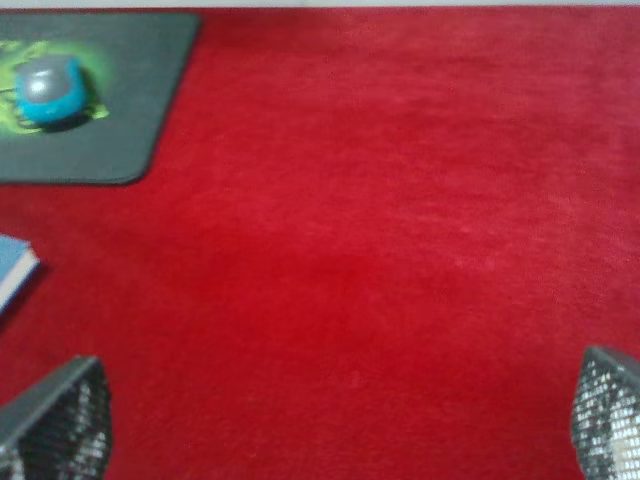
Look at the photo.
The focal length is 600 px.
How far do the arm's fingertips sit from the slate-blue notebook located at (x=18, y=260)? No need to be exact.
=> 390mm
